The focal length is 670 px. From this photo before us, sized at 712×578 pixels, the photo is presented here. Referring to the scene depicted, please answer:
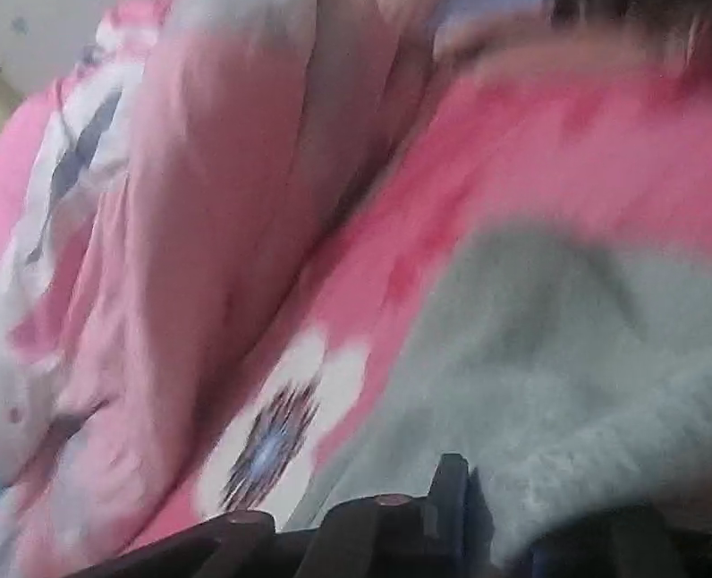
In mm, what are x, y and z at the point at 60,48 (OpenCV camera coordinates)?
(-1234, -960, 2411)

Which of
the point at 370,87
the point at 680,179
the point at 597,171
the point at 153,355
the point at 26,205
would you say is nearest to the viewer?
the point at 680,179

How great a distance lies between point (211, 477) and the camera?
544mm

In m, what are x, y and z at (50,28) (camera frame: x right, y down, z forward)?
(-1.284, -1.046, 2.383)

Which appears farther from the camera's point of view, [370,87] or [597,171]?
[370,87]

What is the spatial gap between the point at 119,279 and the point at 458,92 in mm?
422

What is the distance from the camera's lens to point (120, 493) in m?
0.651

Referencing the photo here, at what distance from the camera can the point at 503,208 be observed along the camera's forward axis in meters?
0.411

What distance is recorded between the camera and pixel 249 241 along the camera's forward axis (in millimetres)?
652

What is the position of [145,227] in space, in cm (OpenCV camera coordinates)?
(-19.0, -5.5, 57.9)

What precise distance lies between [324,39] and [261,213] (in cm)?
19.4

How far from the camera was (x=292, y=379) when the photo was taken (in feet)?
1.719

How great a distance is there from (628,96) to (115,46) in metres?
0.731

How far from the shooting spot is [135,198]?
0.582 metres

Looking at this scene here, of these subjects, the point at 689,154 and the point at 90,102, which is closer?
the point at 689,154

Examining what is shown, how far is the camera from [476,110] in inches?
24.45

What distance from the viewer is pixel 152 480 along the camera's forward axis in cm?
63.8

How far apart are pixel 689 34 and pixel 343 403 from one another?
0.288 meters

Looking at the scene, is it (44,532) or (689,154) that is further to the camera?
(44,532)

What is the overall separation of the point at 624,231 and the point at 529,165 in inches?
6.09

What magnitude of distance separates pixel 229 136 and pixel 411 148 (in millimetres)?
207

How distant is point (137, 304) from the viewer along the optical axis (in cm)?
59.2

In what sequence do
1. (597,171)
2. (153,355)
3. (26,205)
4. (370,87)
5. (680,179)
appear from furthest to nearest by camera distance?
(26,205)
(370,87)
(153,355)
(597,171)
(680,179)
